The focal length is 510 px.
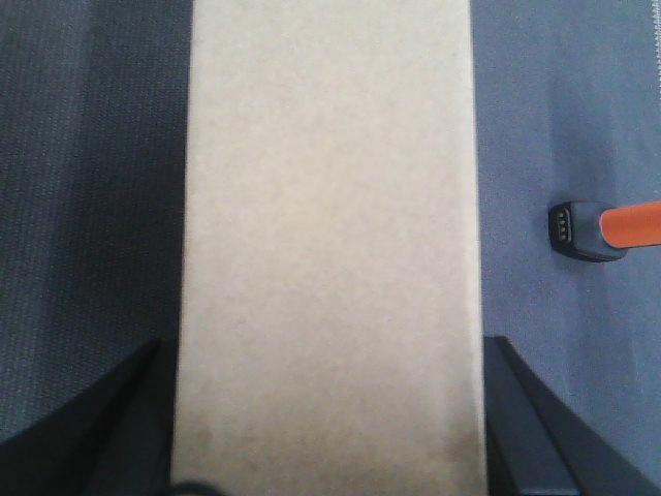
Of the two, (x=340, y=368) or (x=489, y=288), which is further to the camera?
(x=489, y=288)

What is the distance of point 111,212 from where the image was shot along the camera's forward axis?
242 millimetres

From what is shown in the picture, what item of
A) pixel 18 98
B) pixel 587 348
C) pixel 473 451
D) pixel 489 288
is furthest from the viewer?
pixel 587 348

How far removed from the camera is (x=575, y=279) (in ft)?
1.514

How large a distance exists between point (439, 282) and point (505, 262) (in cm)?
35.1

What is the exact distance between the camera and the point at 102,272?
0.771 ft

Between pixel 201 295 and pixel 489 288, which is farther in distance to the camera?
pixel 489 288

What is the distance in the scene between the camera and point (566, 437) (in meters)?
0.069

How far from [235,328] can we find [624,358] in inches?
20.70

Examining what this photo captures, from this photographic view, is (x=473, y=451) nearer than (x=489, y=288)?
Yes

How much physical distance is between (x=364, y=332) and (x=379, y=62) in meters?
0.043

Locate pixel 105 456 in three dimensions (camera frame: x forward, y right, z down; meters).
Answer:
(0.072, -0.030, 0.032)

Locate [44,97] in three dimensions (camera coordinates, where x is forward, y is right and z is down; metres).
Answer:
(0.234, -0.125, -0.059)

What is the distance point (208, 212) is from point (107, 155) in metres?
0.188

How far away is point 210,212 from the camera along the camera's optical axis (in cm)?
8.0

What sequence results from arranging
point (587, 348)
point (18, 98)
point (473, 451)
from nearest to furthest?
point (473, 451) < point (18, 98) < point (587, 348)

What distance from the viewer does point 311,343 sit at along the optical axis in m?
0.076

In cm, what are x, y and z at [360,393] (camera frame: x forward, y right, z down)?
(7.4, 0.6, 2.4)

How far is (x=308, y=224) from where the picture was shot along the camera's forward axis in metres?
0.079

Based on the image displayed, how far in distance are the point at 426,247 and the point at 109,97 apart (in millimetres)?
220

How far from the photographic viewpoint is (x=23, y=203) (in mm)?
222

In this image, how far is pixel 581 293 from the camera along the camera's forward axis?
0.464 m

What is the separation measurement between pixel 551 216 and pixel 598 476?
0.415 meters
